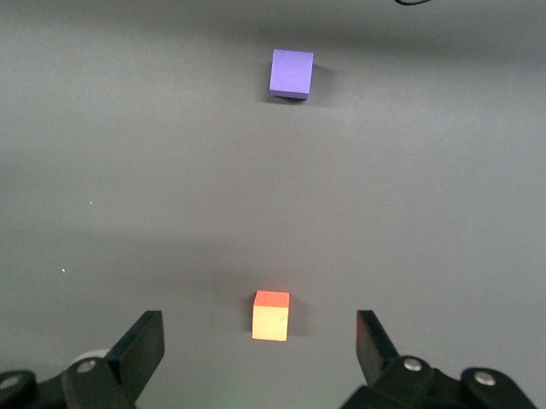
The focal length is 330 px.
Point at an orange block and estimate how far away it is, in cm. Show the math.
Location: (272, 315)
Edge pixels: (268, 340), (272, 292)
Apparent size = sqrt((272 - 268)^2 + (340 - 292)^2) = 48 px
Real size ≈ 8.4 cm
Depth = focal length * real size / apparent size = 330 * 8.4 / 48 = 57.8 cm
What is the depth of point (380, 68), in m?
0.548
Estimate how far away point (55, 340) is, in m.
0.664
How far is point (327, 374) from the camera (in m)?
0.644
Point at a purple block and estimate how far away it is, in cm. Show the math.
Location: (292, 72)
Edge pixels: (270, 72), (312, 76)
Apparent size = sqrt((312 - 270)^2 + (76 - 72)^2) = 42 px
Real size ≈ 6.4 cm
Depth = focal length * real size / apparent size = 330 * 6.4 / 42 = 50.3 cm
